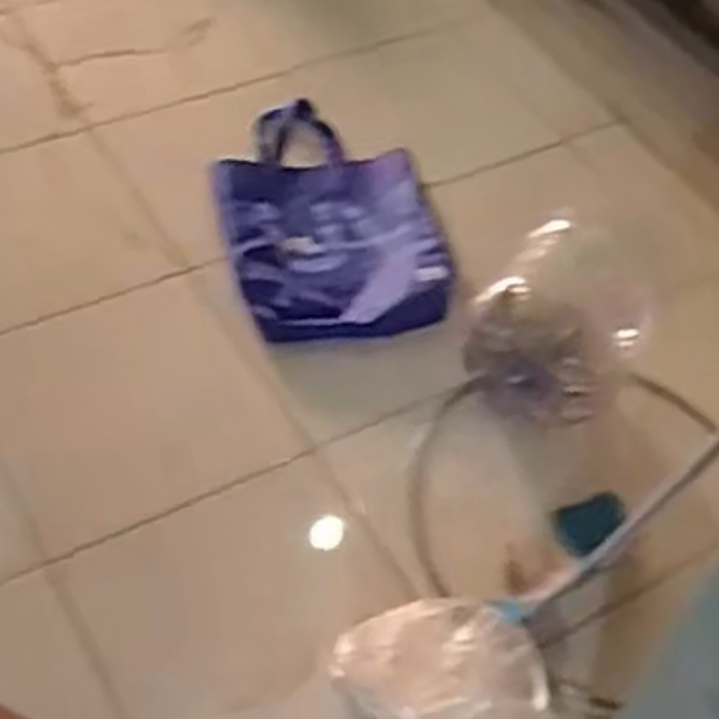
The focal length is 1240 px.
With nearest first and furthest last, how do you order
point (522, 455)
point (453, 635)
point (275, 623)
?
point (453, 635) → point (275, 623) → point (522, 455)

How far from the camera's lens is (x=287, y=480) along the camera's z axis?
71.25 inches

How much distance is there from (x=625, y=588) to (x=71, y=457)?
0.804 metres

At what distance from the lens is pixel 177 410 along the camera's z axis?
1895 mm

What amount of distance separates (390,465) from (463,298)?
371 mm

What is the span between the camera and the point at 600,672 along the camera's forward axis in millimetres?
1674

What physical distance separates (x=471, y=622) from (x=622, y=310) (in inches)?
24.68

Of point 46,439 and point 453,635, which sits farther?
point 46,439

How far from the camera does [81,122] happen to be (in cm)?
237.1

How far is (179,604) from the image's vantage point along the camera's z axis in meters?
1.712

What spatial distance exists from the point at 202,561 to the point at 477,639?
0.412 m

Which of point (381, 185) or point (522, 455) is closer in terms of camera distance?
point (522, 455)

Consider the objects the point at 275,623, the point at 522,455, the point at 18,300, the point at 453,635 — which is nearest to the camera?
the point at 453,635

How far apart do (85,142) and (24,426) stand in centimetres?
73.9

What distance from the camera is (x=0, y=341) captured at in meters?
1.926

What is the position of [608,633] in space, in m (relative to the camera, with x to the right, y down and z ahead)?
(0.337, 0.370, 1.735)

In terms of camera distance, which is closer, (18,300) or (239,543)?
(239,543)

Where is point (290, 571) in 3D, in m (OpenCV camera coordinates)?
(-0.095, 0.288, 1.739)

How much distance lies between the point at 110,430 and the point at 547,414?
0.663 m

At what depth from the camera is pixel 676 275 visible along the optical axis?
2.192m

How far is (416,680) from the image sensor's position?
148.8 cm

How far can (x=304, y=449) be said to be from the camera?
1.870 metres

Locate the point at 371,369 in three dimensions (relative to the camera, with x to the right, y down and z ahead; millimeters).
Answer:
(18, 14, 2035)
